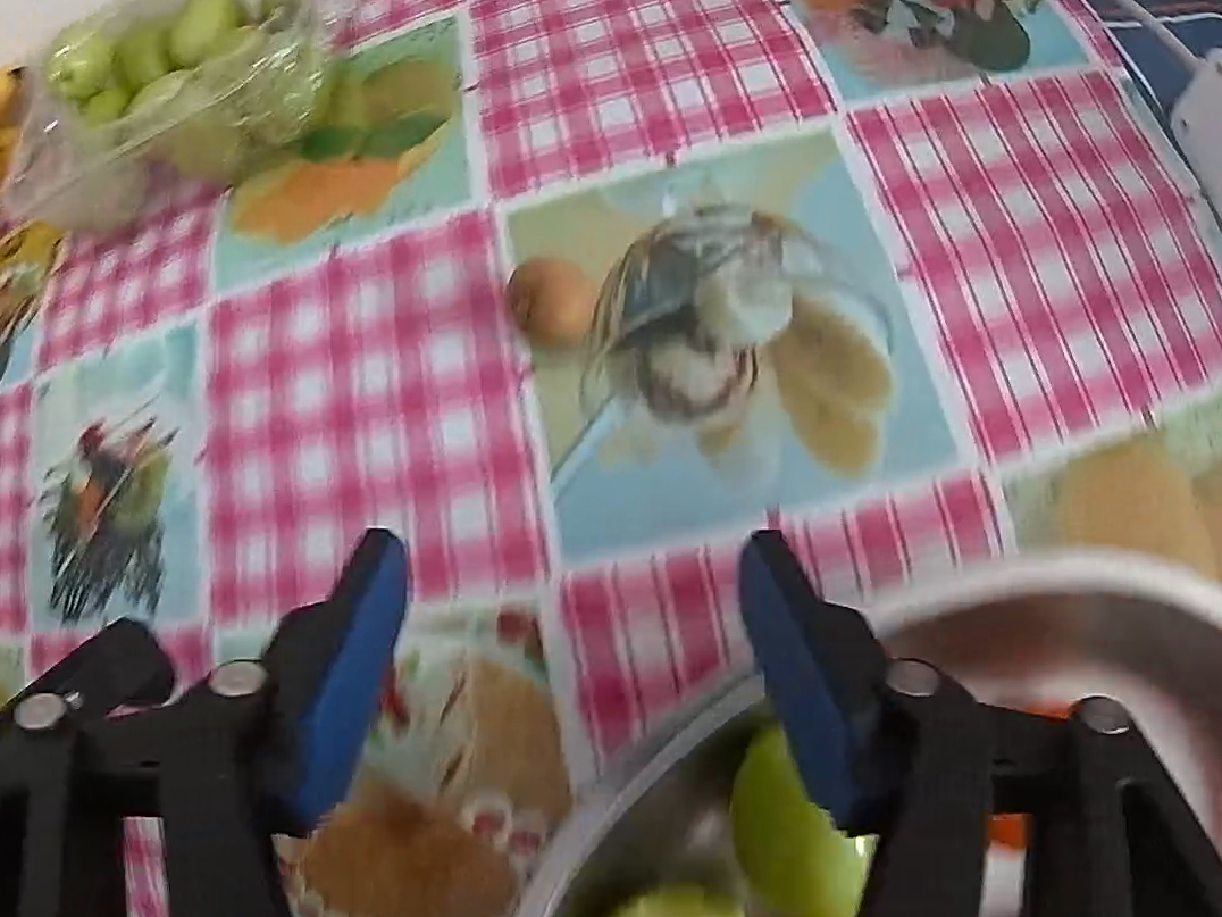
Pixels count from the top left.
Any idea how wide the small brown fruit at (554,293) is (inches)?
1.0
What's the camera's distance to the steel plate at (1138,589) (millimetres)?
116
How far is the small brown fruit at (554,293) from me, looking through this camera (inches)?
7.5
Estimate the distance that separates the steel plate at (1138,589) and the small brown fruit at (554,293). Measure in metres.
0.173
